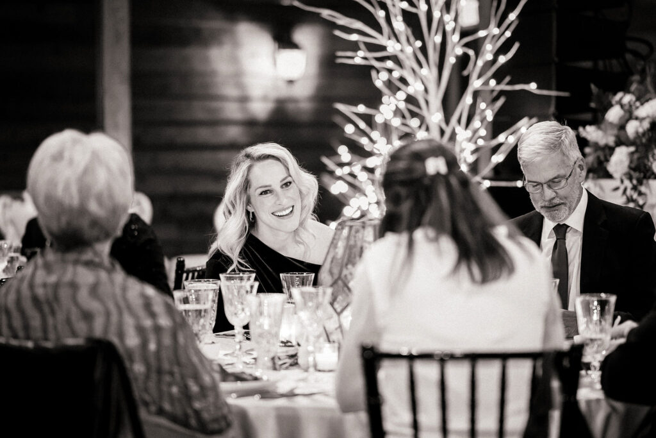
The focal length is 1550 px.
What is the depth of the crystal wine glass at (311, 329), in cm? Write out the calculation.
Endpoints: (306, 286), (314, 371)
Actual size ≈ 18.3 cm
Apparent size = √((314 − 306)² + (371 − 286)²) = 85 px
Distance from the camera = focal length × actual size ÷ apparent size = 1550 × 18.3 ÷ 85 = 333.7 cm
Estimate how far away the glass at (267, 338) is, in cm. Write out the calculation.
Endpoints: (267, 293), (267, 372)
Actual size ≈ 17.1 cm
Apparent size = 372 − 293 = 79 px
Distance from the camera = focal length × actual size ÷ apparent size = 1550 × 17.1 ÷ 79 = 335.5 cm
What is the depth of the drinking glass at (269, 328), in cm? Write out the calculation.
Endpoints: (267, 293), (267, 372)
Actual size ≈ 17.0 cm
Apparent size = 372 − 293 = 79 px
Distance from the camera = focal length × actual size ÷ apparent size = 1550 × 17.0 ÷ 79 = 333.5 cm
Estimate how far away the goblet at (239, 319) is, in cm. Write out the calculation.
Endpoints: (252, 280), (236, 368)
Actual size ≈ 20.2 cm
Apparent size = √((252 − 236)² + (368 − 280)²) = 89 px
Distance from the camera = focal length × actual size ÷ apparent size = 1550 × 20.2 ÷ 89 = 351.8 cm
